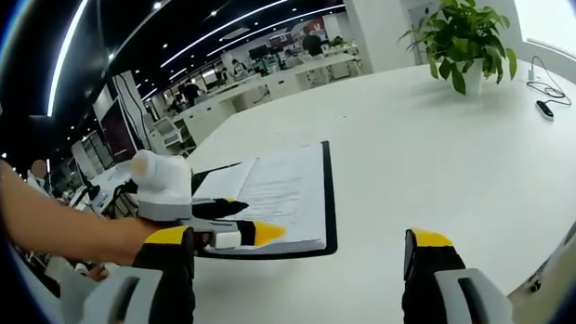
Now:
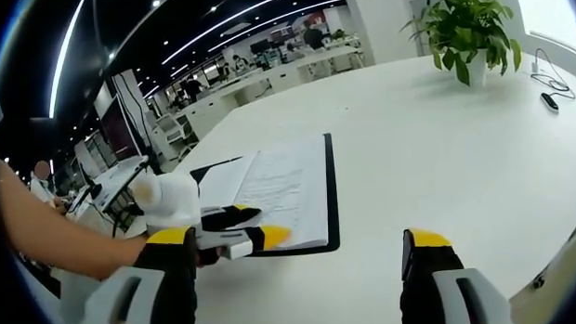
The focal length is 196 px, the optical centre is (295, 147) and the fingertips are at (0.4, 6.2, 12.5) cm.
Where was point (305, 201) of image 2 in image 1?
[303, 206]
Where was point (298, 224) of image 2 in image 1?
[297, 228]
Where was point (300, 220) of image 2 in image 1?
[299, 224]
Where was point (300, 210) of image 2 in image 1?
[299, 214]
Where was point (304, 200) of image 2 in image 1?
[302, 205]
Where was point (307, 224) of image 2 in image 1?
[306, 228]
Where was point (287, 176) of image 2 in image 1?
[286, 182]
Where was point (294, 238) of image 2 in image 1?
[293, 242]
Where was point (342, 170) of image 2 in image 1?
[339, 177]
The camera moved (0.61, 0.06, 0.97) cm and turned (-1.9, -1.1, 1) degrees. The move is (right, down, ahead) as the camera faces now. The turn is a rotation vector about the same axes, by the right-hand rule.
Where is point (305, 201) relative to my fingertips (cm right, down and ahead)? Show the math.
Match in image 1: (303, 206)
Lens distortion: small
Without the rotation = (303, 206) rotated by (1.9, 1.1, -1) degrees = (308, 199)
Disparity in x = 308 − 305 = 3 px, too small to triangulate
Depth ≈ 30.5 cm
Right of the camera ≈ 1.6 cm
Down from the camera ≈ 8.8 cm
From the fingertips = (right, down, depth) − fingertips = (1.6, 8.8, 30.5) − (0.4, 6.2, 12.5) = (1.2, 2.6, 18.0) cm
If I closed now, would that point be between the fingertips? no
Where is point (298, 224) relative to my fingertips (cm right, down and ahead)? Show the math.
Match in image 1: (297, 228)
Lens distortion: small
Without the rotation = (297, 228) rotated by (1.9, 1.1, -1) degrees = (302, 220)
Disparity in x = 302 − 298 = 4 px, too small to triangulate
Depth ≈ 26.8 cm
Right of the camera ≈ 0.5 cm
Down from the camera ≈ 11.2 cm
From the fingertips = (right, down, depth) − fingertips = (0.5, 11.2, 26.8) − (0.4, 6.2, 12.5) = (0.1, 5.0, 14.3) cm
If I closed now, would that point be between the fingertips? no
